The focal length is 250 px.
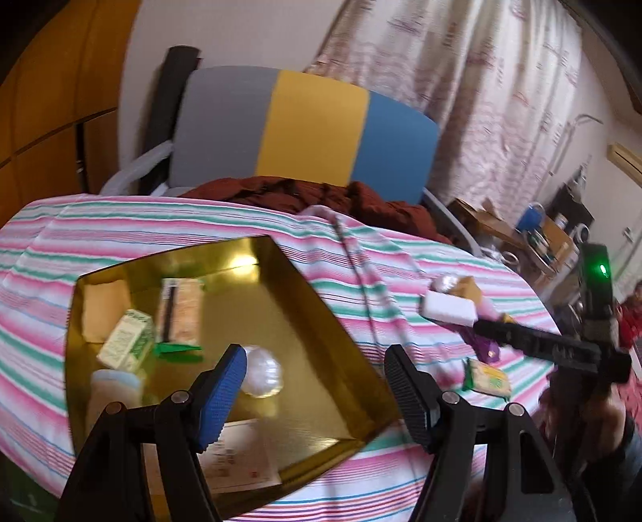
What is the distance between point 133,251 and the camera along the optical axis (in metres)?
0.310

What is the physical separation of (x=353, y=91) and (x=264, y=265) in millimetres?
890

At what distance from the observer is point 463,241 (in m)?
0.780

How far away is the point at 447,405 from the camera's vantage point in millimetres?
69

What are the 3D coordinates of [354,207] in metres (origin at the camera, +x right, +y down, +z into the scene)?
(0.130, -0.242, 0.792)

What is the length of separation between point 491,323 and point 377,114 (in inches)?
38.96

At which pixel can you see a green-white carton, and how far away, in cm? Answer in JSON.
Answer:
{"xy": [128, 341], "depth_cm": 18.6}

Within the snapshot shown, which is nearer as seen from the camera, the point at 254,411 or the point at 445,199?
the point at 254,411

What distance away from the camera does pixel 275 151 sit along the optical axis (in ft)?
2.804

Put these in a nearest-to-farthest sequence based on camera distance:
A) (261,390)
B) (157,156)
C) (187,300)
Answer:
(261,390)
(187,300)
(157,156)

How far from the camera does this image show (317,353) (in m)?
0.274

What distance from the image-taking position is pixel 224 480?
0.112 meters

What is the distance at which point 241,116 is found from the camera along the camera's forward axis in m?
0.764

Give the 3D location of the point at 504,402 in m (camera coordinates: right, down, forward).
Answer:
(0.301, 0.195, 0.270)

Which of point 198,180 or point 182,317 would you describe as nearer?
point 182,317

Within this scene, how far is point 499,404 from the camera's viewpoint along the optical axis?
0.873ft

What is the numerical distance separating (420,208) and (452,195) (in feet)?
1.908

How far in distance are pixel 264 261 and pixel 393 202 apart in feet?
2.377
